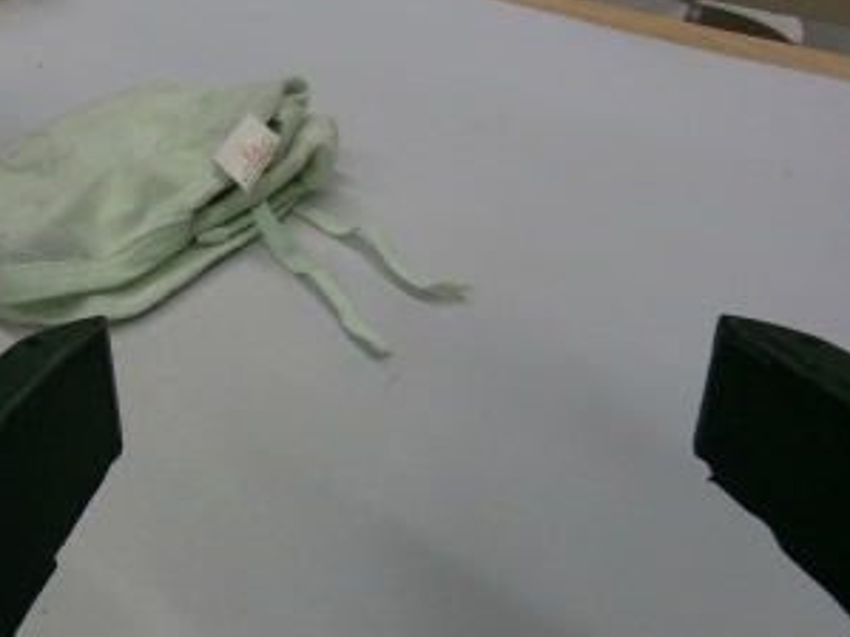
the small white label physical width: 16 mm
